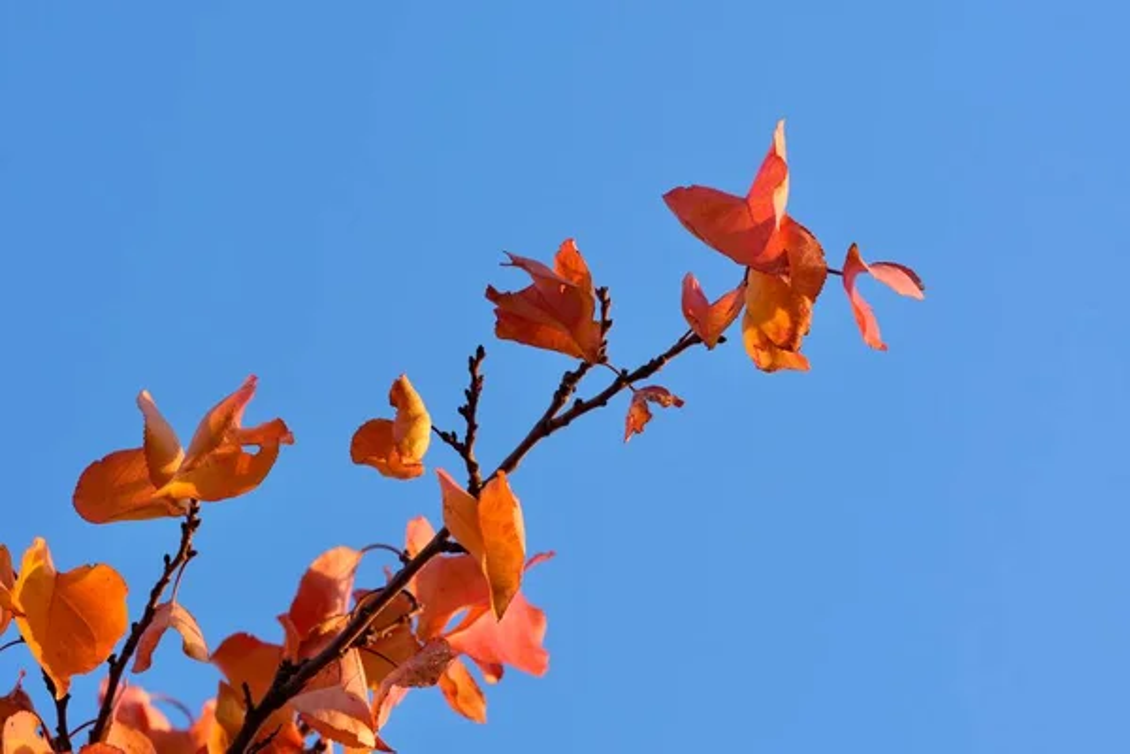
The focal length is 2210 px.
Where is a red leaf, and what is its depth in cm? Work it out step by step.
Location: (882, 276)
Edge pixels: (869, 344), (880, 262)
Apparent span = sqrt((880 - 869)^2 + (344 - 262)^2) = 83 px
Real span ≈ 3.9 cm
Depth = focal length * real span / apparent span = 2210 * 3.9 / 83 = 103.8 cm
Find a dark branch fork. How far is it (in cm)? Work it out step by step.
Location: (145, 619)
Edge pixels: (91, 741), (198, 502)
Apparent span = sqrt((198 - 91)^2 + (741 - 502)^2) = 262 px
Real span ≈ 12.7 cm
Depth = focal length * real span / apparent span = 2210 * 12.7 / 262 = 107.1 cm
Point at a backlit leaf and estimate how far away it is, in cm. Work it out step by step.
Location: (68, 613)
Edge pixels: (40, 538), (89, 672)
Apparent span = sqrt((89 - 40)^2 + (672 - 538)^2) = 143 px
Real span ≈ 6.7 cm
Depth = focal length * real span / apparent span = 2210 * 6.7 / 143 = 103.5 cm
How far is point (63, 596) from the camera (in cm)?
104.6
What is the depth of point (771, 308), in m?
1.025
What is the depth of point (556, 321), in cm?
104.3
